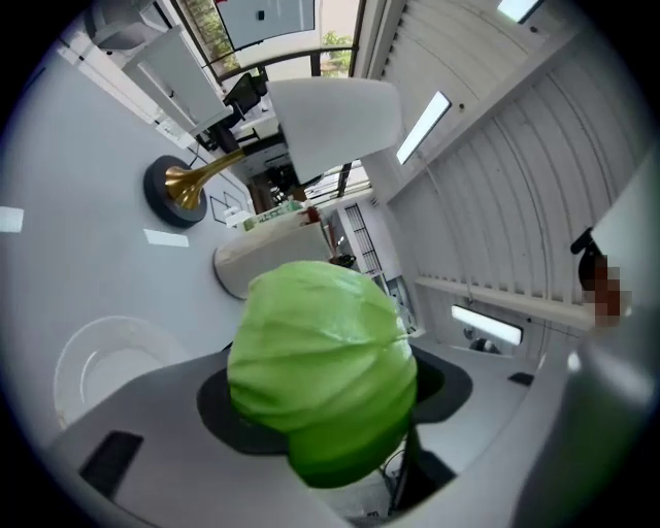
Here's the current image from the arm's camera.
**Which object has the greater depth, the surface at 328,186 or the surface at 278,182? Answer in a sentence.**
Between the surface at 328,186 and the surface at 278,182, the more distant from the lens is the surface at 328,186.

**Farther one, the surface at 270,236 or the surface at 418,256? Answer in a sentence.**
When the surface at 270,236 and the surface at 418,256 are compared by camera distance, the farther is the surface at 418,256.

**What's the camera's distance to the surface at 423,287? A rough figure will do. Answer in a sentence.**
The z-distance from the camera to the surface at 423,287 is 331 cm.

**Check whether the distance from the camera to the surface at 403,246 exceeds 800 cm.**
no

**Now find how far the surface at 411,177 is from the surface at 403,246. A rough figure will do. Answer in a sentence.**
Measured point to point, the surface at 403,246 and the surface at 411,177 are 167 cm apart.

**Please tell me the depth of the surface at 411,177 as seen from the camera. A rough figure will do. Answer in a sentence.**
The z-distance from the camera to the surface at 411,177 is 209 cm.

